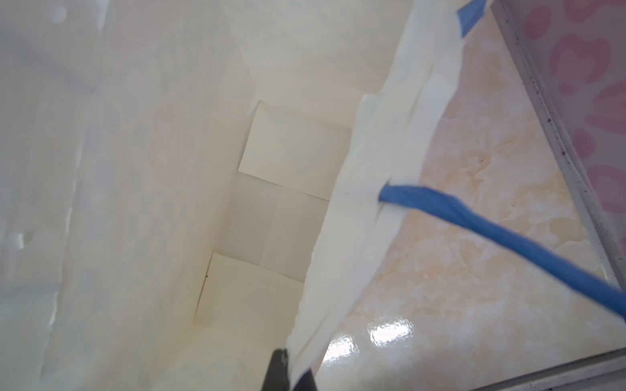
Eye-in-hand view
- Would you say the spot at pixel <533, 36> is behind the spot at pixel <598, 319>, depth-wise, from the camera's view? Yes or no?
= Yes.
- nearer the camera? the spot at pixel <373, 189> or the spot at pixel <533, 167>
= spot at pixel <373, 189>
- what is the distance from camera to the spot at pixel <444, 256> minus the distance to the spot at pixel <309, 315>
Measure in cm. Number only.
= 23.1
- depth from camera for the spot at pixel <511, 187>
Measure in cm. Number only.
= 32.2
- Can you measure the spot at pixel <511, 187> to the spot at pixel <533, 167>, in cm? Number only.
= 3.0
